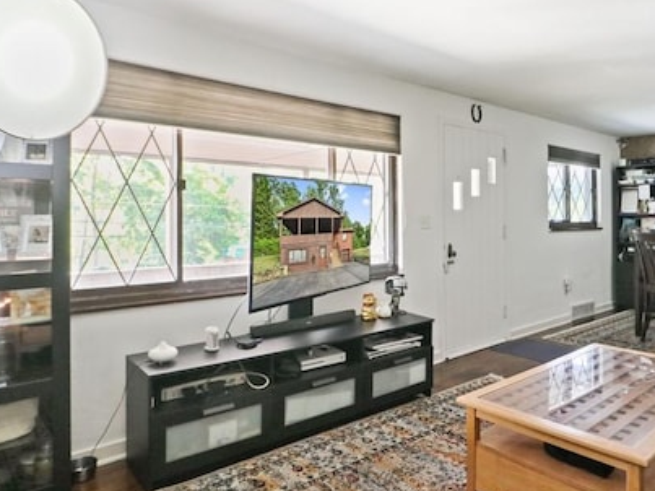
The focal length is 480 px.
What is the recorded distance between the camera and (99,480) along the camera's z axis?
93.9 inches

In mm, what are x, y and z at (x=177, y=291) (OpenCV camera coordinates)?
(-808, 249, 2741)

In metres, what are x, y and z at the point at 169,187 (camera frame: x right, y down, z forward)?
(-0.86, -0.33, 2.75)

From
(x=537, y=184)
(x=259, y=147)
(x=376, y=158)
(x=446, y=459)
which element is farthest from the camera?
(x=537, y=184)

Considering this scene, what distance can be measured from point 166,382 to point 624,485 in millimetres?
1862

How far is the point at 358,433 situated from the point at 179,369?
1.04 m

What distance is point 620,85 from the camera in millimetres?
3644

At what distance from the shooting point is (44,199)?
2.13 metres

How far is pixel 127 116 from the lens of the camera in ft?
8.17

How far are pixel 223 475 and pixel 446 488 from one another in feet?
3.31

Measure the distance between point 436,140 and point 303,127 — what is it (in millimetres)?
1304

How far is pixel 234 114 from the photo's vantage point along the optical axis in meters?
2.83

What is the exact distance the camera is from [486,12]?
7.77 ft

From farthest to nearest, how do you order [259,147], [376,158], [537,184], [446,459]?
[537,184]
[376,158]
[259,147]
[446,459]

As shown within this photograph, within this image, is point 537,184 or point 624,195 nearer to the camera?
point 537,184

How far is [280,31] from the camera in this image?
268cm

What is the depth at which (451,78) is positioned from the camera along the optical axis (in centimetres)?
355

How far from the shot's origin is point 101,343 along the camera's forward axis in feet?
8.28

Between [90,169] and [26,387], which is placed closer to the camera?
[26,387]

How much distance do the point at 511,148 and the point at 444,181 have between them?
111 centimetres

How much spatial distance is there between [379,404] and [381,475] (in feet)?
2.37

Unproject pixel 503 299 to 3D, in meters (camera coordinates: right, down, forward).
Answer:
(1.70, 0.52, 4.52)

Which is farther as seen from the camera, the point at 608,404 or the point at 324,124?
the point at 324,124
